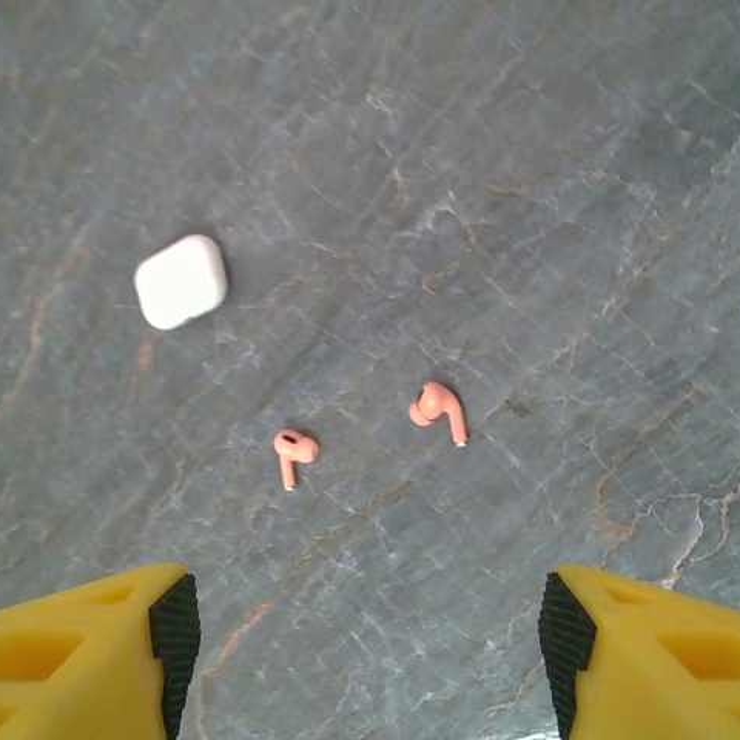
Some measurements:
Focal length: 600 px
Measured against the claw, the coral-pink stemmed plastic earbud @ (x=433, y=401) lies right.
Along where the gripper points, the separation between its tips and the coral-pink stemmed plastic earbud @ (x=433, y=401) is 17.2 cm.
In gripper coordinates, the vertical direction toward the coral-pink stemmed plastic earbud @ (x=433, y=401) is down.
